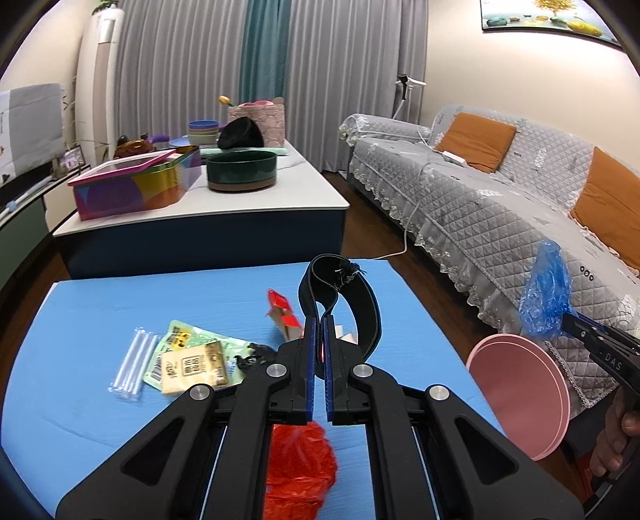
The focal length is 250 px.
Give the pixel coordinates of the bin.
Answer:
[520, 391]

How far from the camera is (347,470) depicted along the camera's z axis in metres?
0.161

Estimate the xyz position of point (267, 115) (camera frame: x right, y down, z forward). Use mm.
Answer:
(-189, -519, 755)

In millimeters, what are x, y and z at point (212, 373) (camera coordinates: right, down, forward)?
(-105, 109, 204)

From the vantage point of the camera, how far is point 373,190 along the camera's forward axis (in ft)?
4.613

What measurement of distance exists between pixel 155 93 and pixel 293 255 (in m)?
2.196

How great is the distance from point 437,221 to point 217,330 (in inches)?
34.35

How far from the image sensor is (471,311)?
79.6 centimetres

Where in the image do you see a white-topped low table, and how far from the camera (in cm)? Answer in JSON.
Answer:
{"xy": [223, 200], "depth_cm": 38.6}

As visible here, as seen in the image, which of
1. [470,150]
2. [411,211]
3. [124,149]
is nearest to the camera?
[124,149]

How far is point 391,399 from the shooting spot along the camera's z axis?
64 millimetres

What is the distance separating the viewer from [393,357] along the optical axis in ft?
0.898

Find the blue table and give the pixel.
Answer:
[81,304]

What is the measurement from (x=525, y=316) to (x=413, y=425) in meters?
0.208

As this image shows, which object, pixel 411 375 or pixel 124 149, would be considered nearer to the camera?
pixel 411 375

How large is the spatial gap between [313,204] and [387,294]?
186mm

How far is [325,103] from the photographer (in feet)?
6.042

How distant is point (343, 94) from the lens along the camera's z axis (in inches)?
71.92

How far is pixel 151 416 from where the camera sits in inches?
6.74

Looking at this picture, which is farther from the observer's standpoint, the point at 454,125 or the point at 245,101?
the point at 245,101
